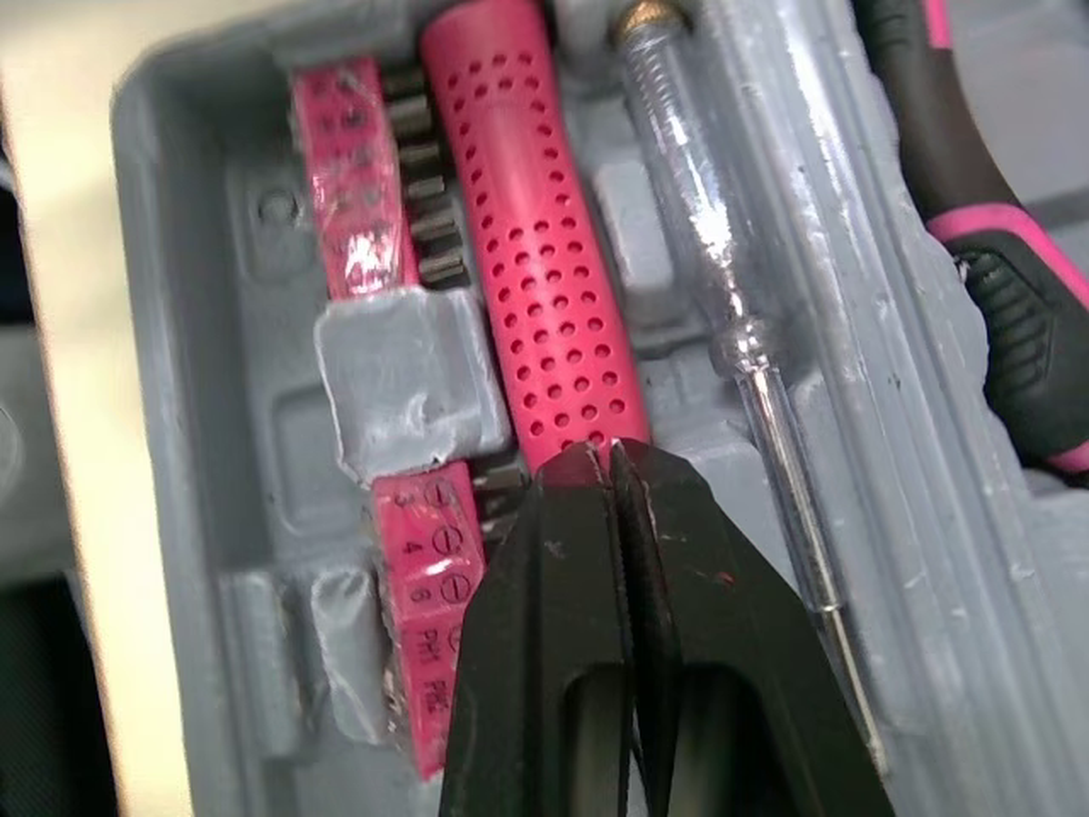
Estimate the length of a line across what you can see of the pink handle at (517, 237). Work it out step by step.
Real span ≈ 2.1 cm
Endpoints: (473, 248), (590, 219)
Span in pixels = sqrt((590 - 473)^2 + (248 - 219)^2) = 121 px
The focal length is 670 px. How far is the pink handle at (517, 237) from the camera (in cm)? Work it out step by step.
Distance = focal length * real span / span in pixels = 670 * 2.1 / 121 = 11.6 cm
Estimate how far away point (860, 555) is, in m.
0.102
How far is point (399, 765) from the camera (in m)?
0.113
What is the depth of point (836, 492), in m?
0.103
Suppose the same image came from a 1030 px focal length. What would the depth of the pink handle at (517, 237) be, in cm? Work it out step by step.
Distance = focal length * real span / span in pixels = 1030 * 2.1 / 121 = 17.9 cm
